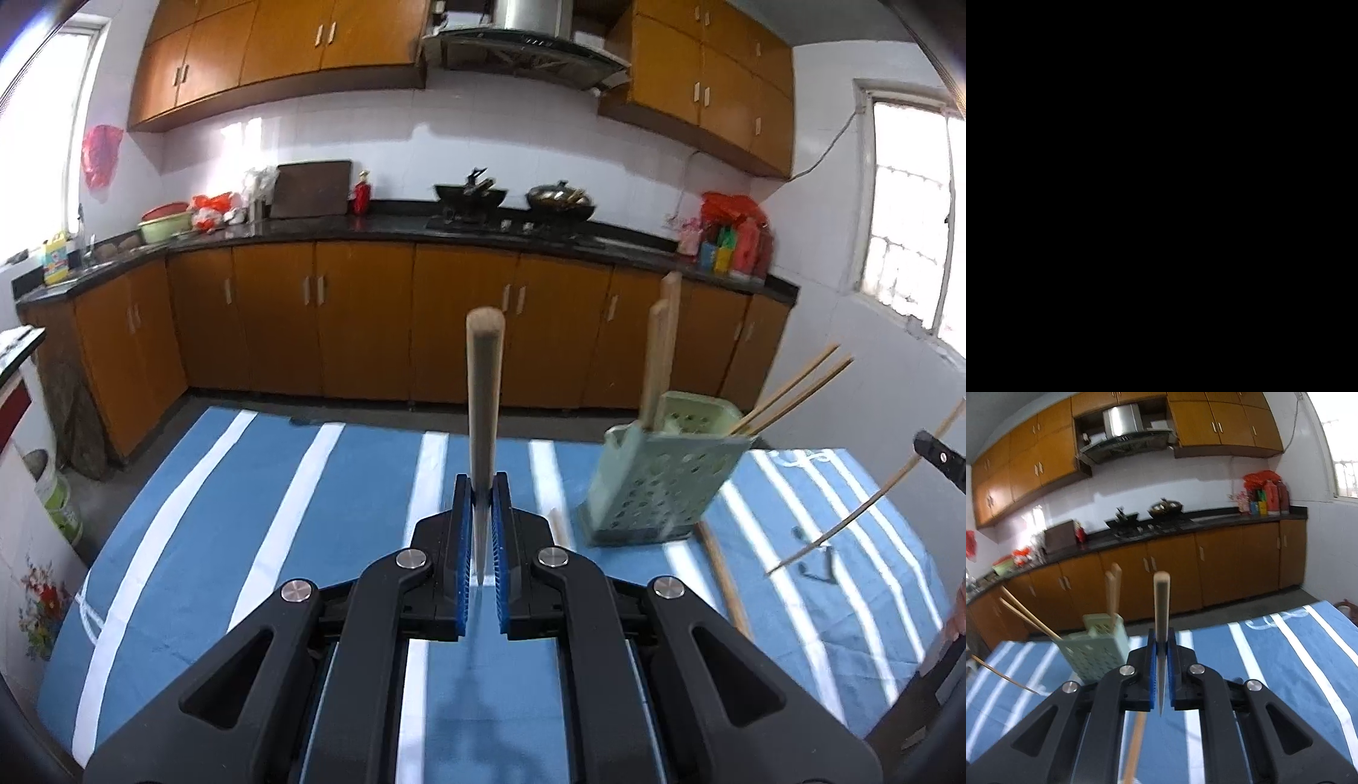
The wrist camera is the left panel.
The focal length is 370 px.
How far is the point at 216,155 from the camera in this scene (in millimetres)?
1349

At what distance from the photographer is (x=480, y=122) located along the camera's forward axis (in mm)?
1474

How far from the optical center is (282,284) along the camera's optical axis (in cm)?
124.9

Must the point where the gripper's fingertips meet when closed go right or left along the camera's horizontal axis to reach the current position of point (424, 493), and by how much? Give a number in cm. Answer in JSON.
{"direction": "left", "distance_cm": 5.8}

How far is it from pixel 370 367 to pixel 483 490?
1.436m

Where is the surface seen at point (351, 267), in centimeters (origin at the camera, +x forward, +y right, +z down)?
(125.3, -47.8, -45.7)

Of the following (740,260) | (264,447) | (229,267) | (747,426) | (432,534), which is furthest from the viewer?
(740,260)

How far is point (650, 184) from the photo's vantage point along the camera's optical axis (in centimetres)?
166.8

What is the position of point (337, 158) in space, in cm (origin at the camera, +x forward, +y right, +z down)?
(148.9, -72.2, -116.2)

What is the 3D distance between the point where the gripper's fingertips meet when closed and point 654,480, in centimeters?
22.1

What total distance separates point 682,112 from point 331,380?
2.010 metres

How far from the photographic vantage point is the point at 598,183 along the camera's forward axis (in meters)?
1.664

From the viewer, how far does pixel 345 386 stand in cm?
150.7

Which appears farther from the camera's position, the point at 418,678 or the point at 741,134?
the point at 741,134

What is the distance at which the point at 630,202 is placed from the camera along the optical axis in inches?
67.54

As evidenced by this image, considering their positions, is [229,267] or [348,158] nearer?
[229,267]

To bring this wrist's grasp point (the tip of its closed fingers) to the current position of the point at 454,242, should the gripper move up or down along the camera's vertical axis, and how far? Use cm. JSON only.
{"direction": "up", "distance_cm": 56.5}

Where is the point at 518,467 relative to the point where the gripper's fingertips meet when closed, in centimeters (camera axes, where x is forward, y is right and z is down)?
(29.2, 4.2, 5.2)

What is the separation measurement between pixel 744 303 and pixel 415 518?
1.819 meters

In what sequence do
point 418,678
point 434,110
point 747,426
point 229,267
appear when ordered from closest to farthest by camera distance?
point 418,678 < point 747,426 < point 229,267 < point 434,110

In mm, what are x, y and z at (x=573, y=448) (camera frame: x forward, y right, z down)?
(461, 116, 73)

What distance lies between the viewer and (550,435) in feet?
5.127

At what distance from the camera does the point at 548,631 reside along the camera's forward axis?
0.066 meters

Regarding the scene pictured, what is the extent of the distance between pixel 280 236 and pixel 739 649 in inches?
59.50

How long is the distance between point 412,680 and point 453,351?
52.00 inches

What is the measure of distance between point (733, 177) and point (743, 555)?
2.354 metres

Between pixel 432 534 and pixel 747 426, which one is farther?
pixel 747 426
